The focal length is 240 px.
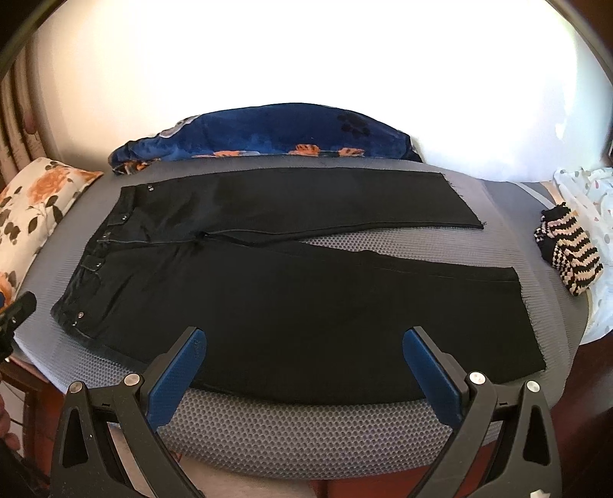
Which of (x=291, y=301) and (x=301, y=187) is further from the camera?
(x=301, y=187)

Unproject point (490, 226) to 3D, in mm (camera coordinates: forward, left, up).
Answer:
(379, -388, 70)

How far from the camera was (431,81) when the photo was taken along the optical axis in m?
0.394

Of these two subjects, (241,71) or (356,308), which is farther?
(241,71)

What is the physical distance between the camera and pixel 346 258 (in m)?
0.309

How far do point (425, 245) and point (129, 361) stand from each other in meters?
0.439

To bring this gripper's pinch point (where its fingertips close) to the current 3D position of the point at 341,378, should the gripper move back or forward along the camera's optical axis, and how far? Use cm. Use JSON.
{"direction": "forward", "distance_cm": 8.0}

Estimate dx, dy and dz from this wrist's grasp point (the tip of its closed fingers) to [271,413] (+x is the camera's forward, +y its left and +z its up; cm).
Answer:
(6.1, 3.3, -11.0)

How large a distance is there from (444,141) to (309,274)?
554 millimetres

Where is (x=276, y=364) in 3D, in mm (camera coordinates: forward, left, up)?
(218, 29, -103)

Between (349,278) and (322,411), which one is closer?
(322,411)

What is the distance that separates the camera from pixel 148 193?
0.412m

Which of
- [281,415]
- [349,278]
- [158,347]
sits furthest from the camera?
[349,278]

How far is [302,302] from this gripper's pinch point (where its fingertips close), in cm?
13.7

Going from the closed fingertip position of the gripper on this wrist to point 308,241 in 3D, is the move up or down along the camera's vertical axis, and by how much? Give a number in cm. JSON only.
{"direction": "up", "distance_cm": 6.3}

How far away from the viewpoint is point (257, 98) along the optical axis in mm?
472

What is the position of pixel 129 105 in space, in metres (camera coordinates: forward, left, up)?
(0.442, 0.526, 0.464)

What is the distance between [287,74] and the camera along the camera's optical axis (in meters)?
0.425

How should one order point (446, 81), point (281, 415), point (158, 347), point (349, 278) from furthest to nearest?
point (446, 81) → point (349, 278) → point (158, 347) → point (281, 415)

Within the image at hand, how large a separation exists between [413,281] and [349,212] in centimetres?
15.5

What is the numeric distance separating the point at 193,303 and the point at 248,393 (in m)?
0.126

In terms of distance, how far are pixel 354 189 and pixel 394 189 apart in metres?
0.084

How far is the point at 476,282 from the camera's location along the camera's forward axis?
28.4 centimetres

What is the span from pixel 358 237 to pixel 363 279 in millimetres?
79

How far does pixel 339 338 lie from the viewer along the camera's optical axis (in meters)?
0.238

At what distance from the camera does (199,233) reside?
32.4 centimetres

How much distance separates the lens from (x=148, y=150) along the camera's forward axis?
472mm
